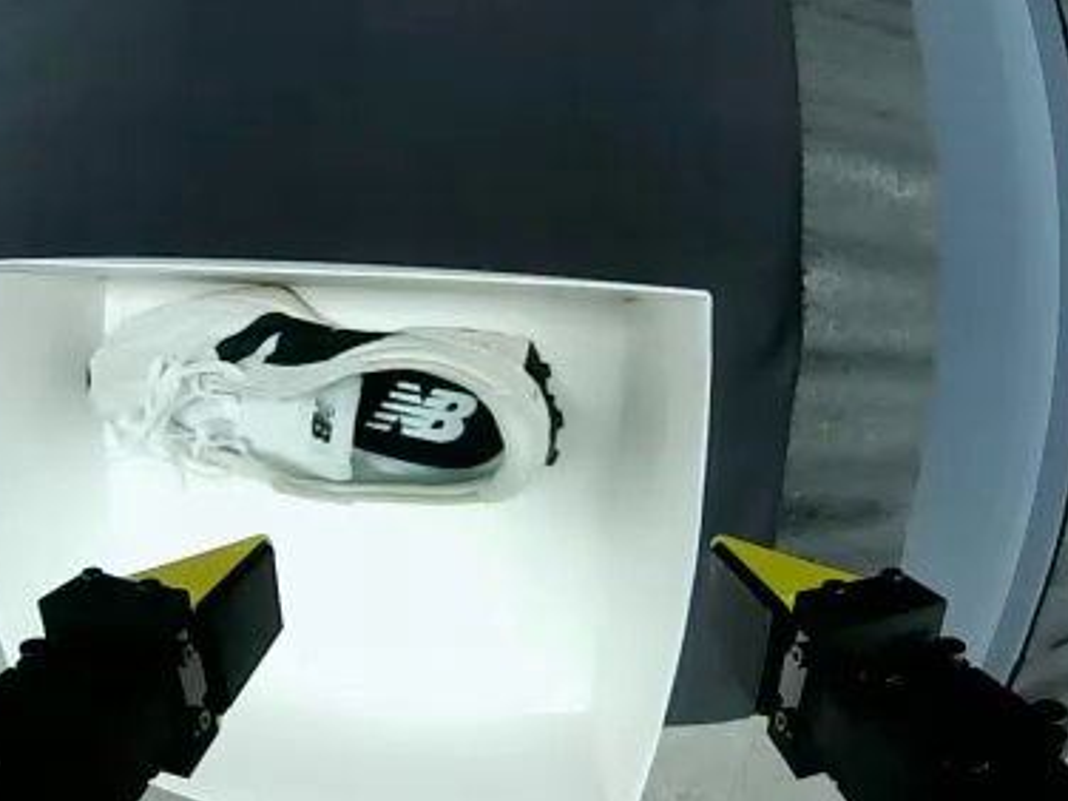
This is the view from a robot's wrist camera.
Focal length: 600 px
1. Tell me the distance between the white shoebox at (458, 691) and the shoe at (231, 379). In centimetres, please. Reply in plain English.
As the crow flies, the white shoebox at (458, 691) to the shoe at (231, 379) is 26.8 centimeters.
2. open gripper how much for the shoe at (231, 379) (centimetres)? Reply in plain English.
The shoe at (231, 379) has a width of 8.9 centimeters.
